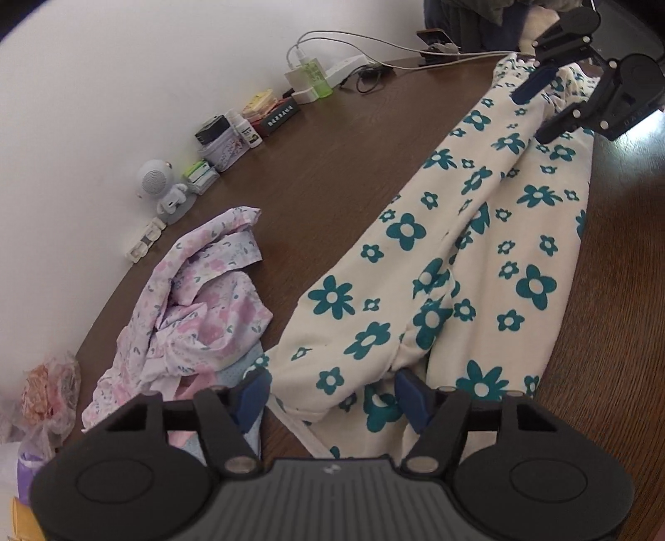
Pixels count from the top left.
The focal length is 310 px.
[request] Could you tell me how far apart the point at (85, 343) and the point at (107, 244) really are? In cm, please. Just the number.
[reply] 21.3
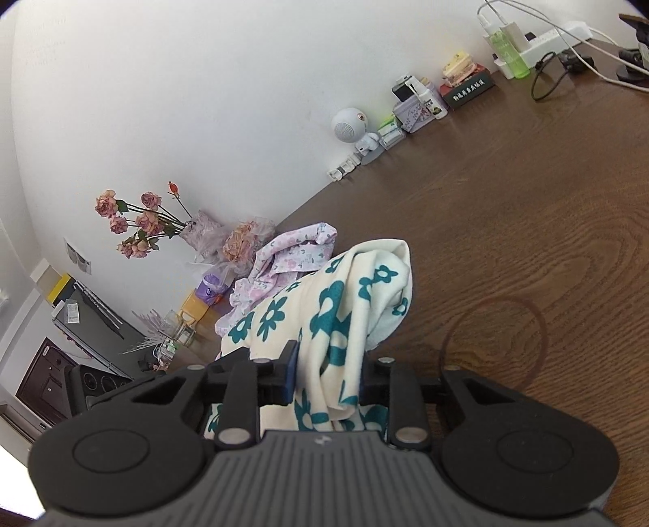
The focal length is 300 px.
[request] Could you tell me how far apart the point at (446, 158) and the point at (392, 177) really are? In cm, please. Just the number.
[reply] 12.1
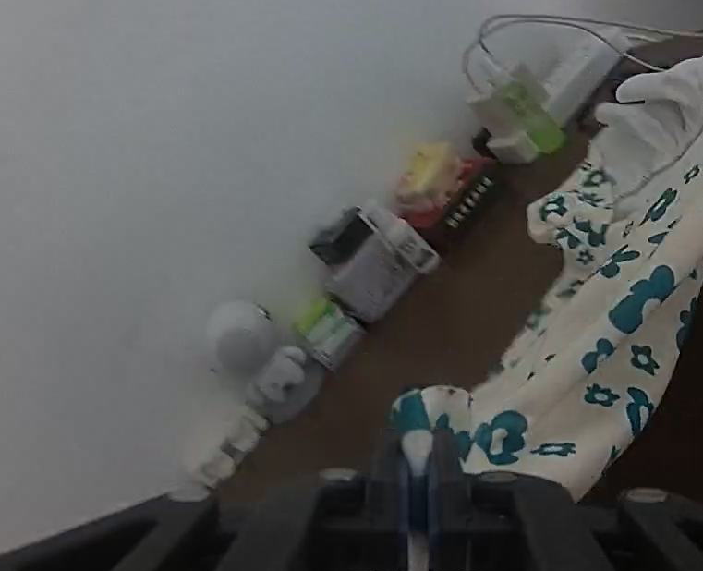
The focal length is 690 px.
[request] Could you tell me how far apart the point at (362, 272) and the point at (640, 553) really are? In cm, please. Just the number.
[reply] 64.4
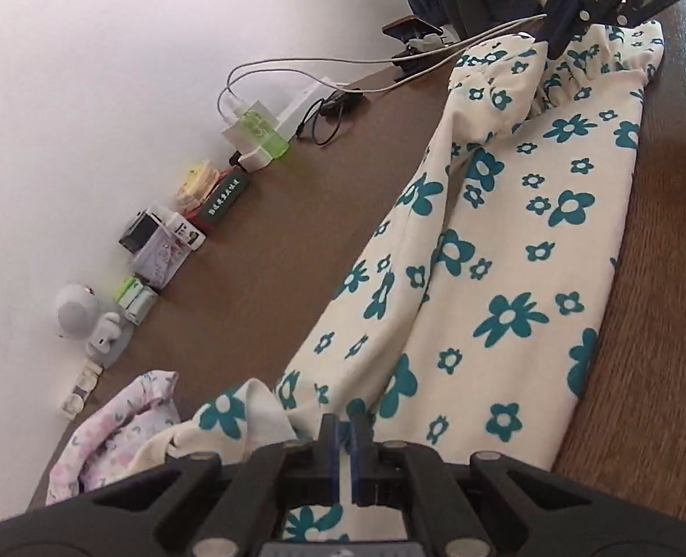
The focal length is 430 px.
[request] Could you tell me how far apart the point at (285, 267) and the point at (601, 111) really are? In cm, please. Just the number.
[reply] 27.7
